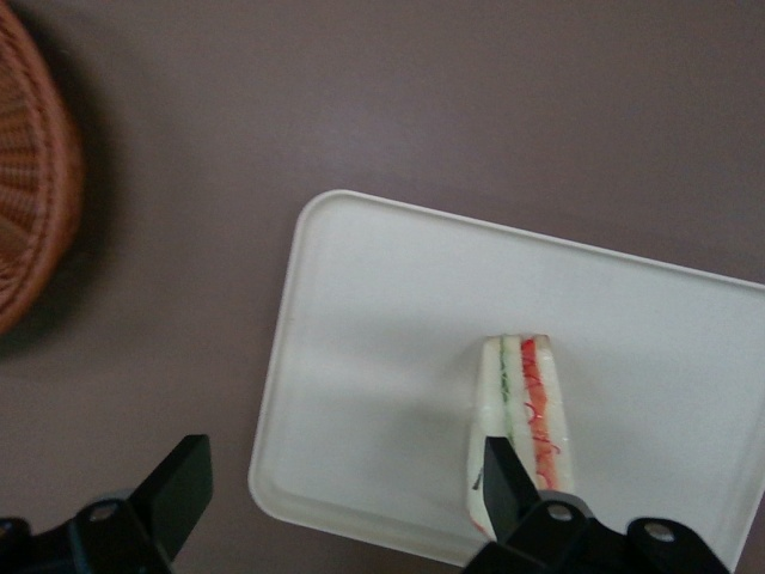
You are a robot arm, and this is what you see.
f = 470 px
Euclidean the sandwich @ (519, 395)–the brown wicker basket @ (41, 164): 13.6in
